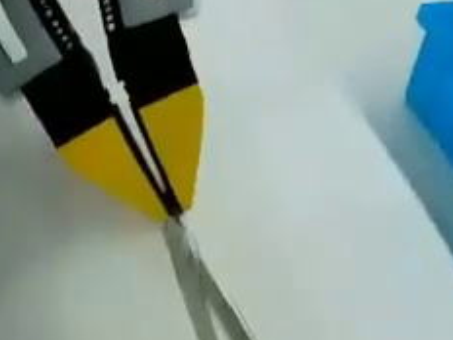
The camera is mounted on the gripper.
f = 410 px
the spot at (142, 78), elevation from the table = 62 millimeters.
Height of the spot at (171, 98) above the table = 54 millimeters.
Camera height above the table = 141 millimeters.
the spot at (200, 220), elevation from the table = 0 millimeters.
